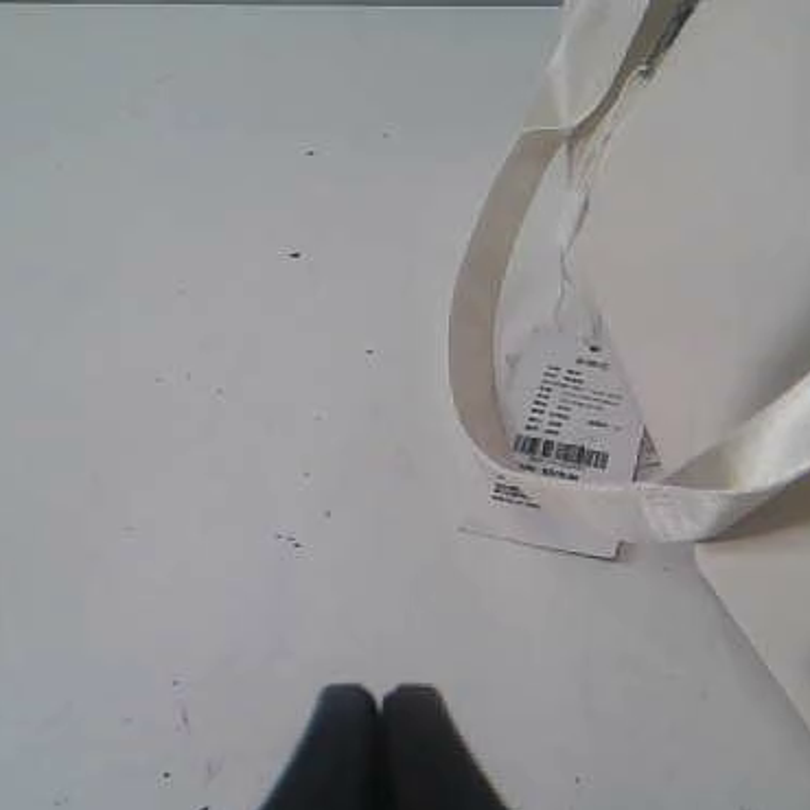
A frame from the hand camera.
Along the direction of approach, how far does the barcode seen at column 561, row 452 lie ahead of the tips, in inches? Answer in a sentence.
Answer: The fingertips would draw level with the barcode seen at column 561, row 452 after a forward move of 9 inches.
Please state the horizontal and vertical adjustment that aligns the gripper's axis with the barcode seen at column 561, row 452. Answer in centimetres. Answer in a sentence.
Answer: The alignment correction needed for the barcode seen at column 561, row 452 in the gripper's own frame is 6 centimetres right and 5 centimetres down.
